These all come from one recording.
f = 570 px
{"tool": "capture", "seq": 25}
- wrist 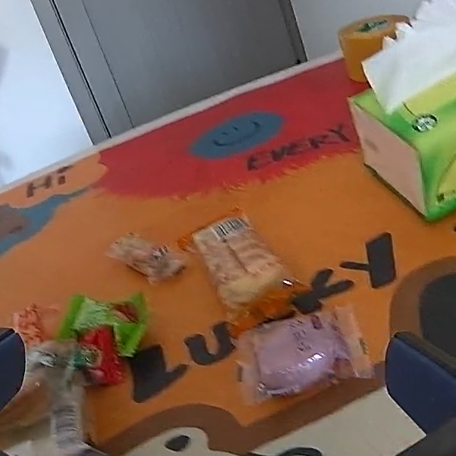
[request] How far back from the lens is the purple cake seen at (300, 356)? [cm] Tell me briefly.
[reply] 25.2 cm.
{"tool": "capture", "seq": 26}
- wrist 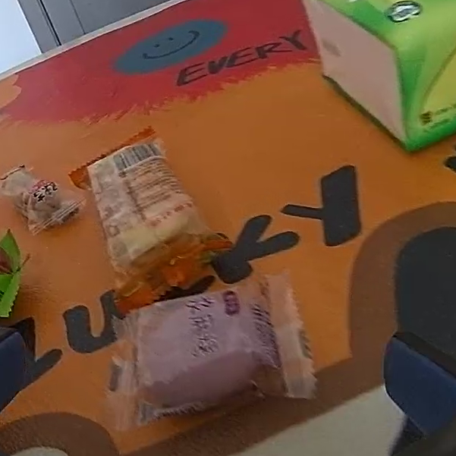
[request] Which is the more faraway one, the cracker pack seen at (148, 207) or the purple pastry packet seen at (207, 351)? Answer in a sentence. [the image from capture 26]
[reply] The cracker pack is further.
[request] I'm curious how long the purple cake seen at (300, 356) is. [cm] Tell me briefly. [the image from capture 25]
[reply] Roughly 6.0 cm at its longest.
